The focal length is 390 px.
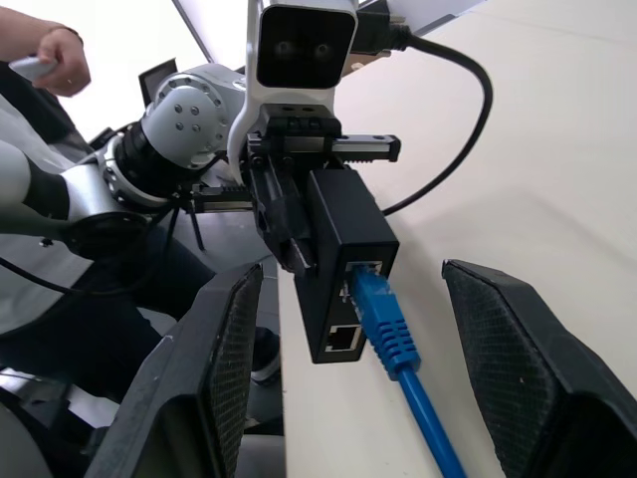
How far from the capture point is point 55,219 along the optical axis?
0.952ft

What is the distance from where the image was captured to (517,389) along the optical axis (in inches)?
2.67

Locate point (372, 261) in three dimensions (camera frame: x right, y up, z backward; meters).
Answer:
(0.019, -0.007, -0.128)

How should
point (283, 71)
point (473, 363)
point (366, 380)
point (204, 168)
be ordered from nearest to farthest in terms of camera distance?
point (473, 363) → point (283, 71) → point (366, 380) → point (204, 168)

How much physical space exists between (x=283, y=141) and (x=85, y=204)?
20.3cm

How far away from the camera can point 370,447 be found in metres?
0.206

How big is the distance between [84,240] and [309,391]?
8.33 inches

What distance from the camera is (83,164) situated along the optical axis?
317 millimetres

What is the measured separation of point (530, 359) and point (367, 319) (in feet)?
0.181

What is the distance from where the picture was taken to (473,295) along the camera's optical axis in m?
0.087

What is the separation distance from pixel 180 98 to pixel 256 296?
203mm

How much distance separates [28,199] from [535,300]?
31.6 centimetres

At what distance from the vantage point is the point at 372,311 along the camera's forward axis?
11.2cm

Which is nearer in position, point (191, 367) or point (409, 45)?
point (191, 367)

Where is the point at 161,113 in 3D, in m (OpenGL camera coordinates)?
(-0.103, 0.085, -0.264)

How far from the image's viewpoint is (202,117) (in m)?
0.263

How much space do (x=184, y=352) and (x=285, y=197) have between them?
9.5cm

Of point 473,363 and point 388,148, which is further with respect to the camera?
point 388,148

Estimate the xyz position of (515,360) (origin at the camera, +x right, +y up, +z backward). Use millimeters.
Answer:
(35, -21, -68)

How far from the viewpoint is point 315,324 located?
15.1cm

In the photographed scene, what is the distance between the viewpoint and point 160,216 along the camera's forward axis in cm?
34.3

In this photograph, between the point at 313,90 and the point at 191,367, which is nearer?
the point at 191,367

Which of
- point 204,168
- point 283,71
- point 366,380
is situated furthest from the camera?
point 204,168
